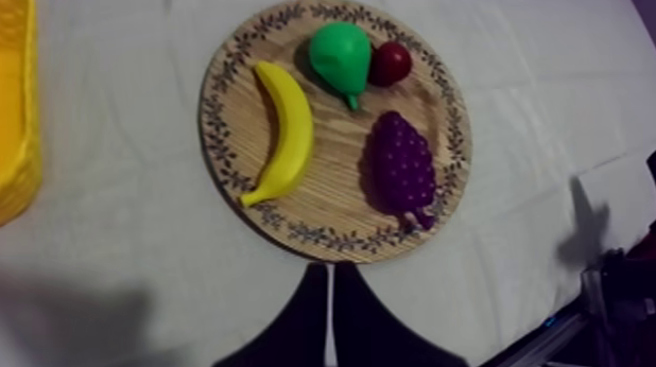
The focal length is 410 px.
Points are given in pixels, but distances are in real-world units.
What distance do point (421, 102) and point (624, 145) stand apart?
1.654 feet

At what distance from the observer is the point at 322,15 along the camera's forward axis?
474mm

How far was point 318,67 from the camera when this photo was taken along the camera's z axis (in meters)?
0.432

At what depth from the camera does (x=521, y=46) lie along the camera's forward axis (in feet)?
1.984

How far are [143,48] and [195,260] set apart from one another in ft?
0.783

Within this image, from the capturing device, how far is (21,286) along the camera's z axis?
310 millimetres

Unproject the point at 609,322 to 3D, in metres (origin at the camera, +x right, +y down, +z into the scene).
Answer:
(0.435, 0.212, 0.495)

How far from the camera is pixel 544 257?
0.516 meters

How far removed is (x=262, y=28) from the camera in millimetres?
444

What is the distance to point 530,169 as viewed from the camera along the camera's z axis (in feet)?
1.779

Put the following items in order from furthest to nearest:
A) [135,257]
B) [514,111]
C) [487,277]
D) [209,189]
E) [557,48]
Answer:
[557,48] → [514,111] → [487,277] → [209,189] → [135,257]

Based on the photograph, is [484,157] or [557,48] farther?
[557,48]

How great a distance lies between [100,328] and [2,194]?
0.159 meters

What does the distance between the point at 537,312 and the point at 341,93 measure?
1.290 feet

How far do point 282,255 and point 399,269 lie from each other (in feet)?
0.430

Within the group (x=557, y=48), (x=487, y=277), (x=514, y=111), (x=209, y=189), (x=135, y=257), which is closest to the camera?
(x=135, y=257)

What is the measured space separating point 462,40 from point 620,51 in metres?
0.543

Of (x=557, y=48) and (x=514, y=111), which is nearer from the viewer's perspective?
(x=514, y=111)

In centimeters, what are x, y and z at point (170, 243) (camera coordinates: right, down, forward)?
(-15.1, 5.7, 37.1)

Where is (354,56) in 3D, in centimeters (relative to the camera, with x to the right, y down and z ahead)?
(2.7, -13.3, 41.6)

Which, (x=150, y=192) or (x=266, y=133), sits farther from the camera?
(x=266, y=133)

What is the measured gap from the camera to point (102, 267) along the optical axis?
1.126ft

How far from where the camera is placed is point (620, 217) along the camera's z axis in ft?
1.983
